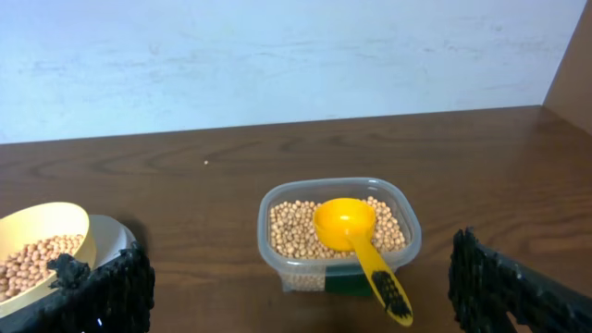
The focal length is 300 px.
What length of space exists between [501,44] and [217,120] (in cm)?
56.8

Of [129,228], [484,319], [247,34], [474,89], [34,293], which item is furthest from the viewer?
[474,89]

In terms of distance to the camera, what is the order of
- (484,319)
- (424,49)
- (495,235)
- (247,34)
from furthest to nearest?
(424,49), (247,34), (495,235), (484,319)

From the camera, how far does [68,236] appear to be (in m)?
0.341

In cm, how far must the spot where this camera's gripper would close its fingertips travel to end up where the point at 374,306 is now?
25.5

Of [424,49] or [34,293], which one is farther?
[424,49]

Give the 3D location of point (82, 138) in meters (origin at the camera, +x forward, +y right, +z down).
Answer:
(0.613, -0.433, -0.055)

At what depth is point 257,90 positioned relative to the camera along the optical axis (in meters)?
0.582

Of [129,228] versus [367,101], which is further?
[367,101]

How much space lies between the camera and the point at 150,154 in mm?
555

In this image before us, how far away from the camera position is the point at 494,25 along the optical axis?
54.1 cm

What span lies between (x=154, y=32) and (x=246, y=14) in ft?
0.522

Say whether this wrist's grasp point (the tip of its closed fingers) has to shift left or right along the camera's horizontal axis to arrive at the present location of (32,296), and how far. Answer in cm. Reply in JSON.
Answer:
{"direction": "left", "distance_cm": 22.0}

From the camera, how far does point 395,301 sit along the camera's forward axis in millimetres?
224

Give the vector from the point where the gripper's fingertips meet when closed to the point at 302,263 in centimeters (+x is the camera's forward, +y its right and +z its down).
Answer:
(17.1, 0.8, 5.2)

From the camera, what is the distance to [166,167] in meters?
0.518

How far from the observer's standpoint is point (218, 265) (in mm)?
356

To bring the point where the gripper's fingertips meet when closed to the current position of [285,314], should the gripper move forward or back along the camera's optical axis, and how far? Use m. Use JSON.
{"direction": "forward", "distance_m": 0.210}

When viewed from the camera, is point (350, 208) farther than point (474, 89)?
No

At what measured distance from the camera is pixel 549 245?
35.9 cm

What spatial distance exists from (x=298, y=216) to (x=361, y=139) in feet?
0.895

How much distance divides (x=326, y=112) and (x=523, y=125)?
1.262ft

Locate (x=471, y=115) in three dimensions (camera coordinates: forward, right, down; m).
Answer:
(0.620, 0.371, -0.103)

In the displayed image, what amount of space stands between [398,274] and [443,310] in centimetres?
5.4

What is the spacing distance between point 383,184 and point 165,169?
364 millimetres

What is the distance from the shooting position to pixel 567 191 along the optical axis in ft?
1.413

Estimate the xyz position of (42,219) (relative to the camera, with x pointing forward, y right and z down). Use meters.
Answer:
(0.326, -0.275, 0.060)
